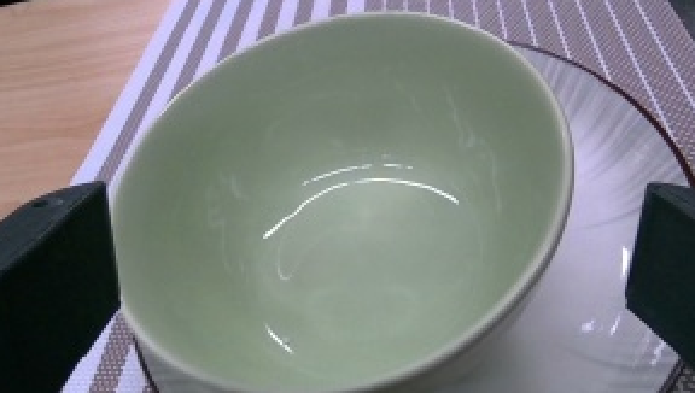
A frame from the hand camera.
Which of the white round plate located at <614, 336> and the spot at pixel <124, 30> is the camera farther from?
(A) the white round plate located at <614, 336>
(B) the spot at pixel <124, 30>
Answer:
B
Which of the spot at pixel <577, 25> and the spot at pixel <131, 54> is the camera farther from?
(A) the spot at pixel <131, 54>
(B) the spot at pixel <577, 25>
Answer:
A
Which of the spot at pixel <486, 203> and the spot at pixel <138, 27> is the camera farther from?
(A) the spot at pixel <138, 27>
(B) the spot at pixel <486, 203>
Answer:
A
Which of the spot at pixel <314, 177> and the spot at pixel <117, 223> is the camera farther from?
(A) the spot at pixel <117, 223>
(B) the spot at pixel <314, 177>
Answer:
B
